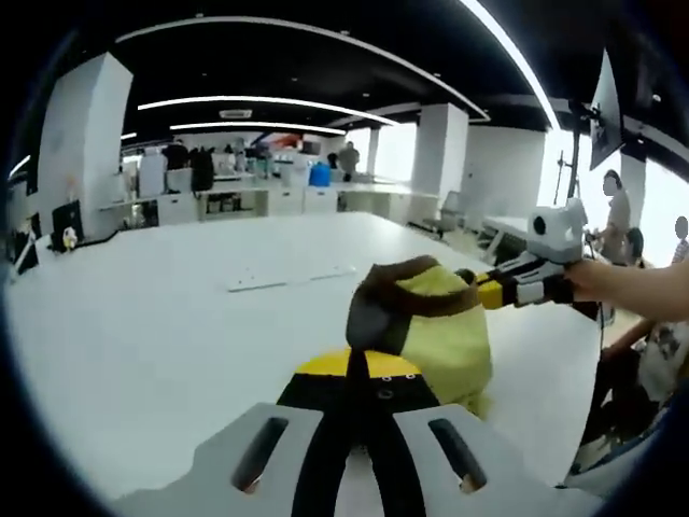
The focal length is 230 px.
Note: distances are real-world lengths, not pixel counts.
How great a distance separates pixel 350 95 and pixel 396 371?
5278mm

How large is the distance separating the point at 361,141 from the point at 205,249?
6.278 metres

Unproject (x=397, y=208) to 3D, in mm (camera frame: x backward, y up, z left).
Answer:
(-3114, 652, -602)

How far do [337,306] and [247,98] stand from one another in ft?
17.218

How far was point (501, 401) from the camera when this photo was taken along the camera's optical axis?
8.19 inches

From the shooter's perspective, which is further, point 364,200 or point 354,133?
point 354,133

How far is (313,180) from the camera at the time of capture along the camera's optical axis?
2.488 m

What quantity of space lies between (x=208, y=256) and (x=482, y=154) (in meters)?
5.074

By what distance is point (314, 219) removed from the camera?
992 mm

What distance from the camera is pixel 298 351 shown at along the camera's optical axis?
0.289 metres

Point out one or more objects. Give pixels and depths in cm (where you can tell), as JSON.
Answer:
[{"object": "yellow garment", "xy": [444, 329], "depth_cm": 14.3}, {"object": "forearm", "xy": [634, 289]}, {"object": "white table", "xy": [140, 345]}]

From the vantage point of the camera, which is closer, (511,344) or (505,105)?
(511,344)

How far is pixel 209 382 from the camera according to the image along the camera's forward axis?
206 millimetres

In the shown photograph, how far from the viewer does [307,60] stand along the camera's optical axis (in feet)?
8.272

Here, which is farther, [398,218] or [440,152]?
[440,152]

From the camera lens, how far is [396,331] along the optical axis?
13.2 centimetres

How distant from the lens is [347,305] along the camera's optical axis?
1.353ft

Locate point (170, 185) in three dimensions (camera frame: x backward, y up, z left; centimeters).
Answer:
(-162.7, 68.1, 180.9)
